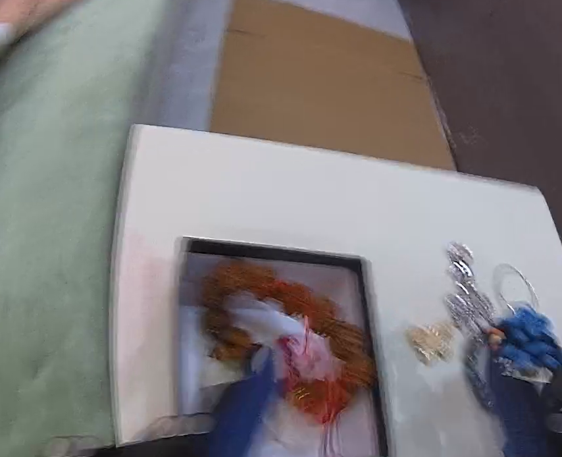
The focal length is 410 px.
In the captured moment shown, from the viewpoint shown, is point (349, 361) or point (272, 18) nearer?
point (349, 361)

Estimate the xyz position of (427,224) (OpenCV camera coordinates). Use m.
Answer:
(0.127, -0.004, 0.337)

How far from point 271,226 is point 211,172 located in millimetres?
60

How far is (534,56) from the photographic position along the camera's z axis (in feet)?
2.648

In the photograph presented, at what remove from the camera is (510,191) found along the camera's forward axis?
39.8cm

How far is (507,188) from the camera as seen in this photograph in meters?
0.399

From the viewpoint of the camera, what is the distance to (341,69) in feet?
3.704

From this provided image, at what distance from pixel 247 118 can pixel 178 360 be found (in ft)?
2.577

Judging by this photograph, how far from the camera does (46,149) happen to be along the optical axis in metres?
0.262

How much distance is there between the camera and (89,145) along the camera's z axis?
278 millimetres

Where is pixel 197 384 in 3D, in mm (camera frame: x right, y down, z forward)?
(-51, 87, 217)

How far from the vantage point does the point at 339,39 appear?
120.6 centimetres

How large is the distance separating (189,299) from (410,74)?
1.245 meters

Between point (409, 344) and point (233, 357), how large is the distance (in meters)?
0.133

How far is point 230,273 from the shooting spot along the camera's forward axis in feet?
0.704

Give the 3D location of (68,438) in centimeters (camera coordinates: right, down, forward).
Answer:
(-12.6, 11.1, 18.1)

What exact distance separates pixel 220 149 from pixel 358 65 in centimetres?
100.5

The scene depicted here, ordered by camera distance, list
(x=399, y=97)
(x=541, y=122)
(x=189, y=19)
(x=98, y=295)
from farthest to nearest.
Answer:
1. (x=399, y=97)
2. (x=189, y=19)
3. (x=541, y=122)
4. (x=98, y=295)

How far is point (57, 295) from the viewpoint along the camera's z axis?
0.735 ft

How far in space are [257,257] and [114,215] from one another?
118 mm

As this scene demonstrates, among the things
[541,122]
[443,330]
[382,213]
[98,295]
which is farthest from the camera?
[541,122]

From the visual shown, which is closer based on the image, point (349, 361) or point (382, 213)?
point (349, 361)
